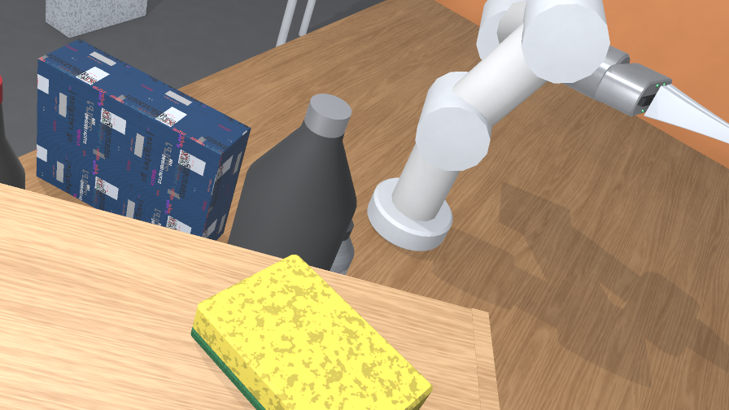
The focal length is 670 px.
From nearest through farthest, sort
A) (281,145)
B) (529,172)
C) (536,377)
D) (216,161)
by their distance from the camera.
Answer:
(281,145)
(216,161)
(536,377)
(529,172)

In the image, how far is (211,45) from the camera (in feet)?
7.746

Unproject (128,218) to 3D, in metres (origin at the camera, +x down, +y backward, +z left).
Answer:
(0.008, -0.401, 0.141)

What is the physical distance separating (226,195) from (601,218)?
62.9 centimetres

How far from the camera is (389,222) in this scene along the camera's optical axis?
0.842 meters

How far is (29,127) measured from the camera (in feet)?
5.813

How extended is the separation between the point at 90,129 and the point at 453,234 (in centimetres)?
47.7

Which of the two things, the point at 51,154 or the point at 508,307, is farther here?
the point at 508,307

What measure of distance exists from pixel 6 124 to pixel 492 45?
142.9 cm

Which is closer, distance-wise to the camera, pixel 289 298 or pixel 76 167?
pixel 289 298

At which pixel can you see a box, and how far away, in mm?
[134, 142], 668 mm

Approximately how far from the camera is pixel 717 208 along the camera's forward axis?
1.213 m

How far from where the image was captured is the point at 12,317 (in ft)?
1.084

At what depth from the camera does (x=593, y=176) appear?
115.6 centimetres

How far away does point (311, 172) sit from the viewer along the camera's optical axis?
1.552ft

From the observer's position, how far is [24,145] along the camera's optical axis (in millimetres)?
1719

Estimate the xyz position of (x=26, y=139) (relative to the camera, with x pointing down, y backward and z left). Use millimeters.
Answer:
(-169, -1735, 875)

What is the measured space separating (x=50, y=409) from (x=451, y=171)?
575 mm
